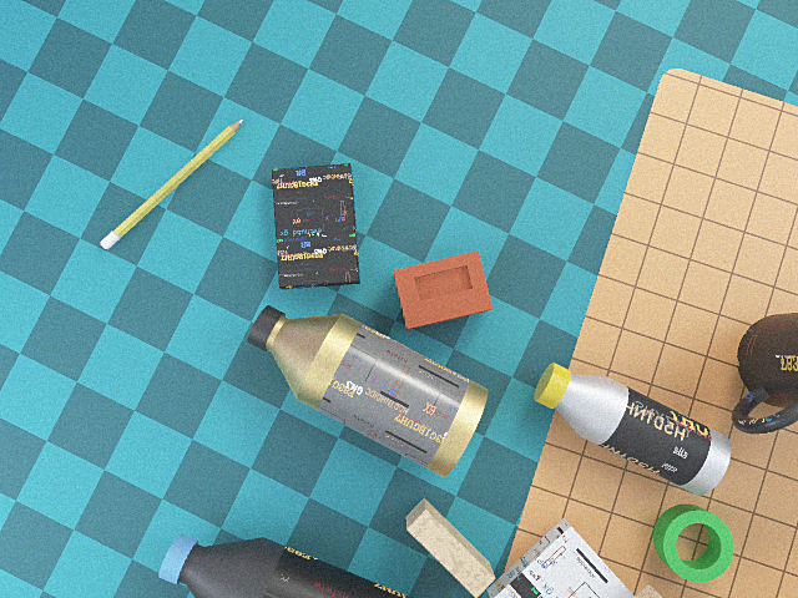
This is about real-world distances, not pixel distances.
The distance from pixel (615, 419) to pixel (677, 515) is 93 millimeters.
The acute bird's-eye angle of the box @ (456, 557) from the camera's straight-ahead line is 44°.
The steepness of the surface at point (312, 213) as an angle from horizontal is 0°.
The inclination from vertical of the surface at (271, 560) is 29°.
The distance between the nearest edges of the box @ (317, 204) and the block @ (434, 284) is 25 millimeters.
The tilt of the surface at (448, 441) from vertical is 76°.
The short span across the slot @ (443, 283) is 17 millimeters.
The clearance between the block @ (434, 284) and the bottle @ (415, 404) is 11 millimeters.
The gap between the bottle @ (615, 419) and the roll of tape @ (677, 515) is 12 millimeters.
